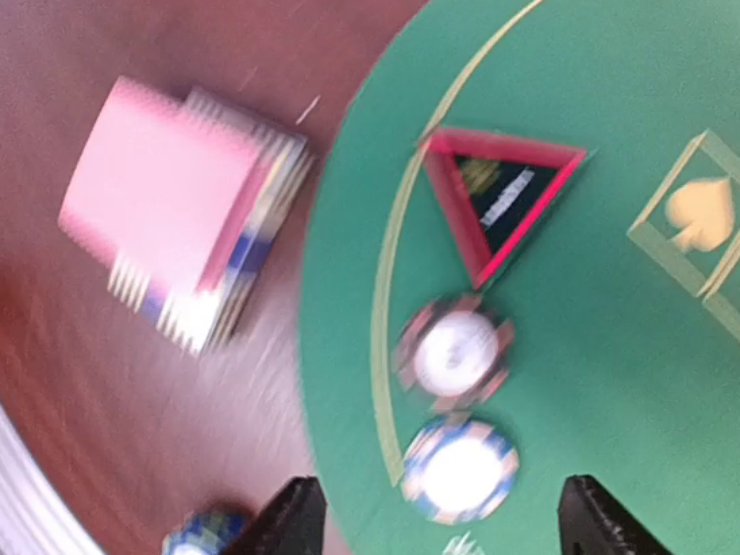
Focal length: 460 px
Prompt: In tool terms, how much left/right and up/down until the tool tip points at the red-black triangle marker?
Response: right 0.8 inches, up 1.8 inches

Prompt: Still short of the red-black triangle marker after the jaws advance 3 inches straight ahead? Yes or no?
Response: yes

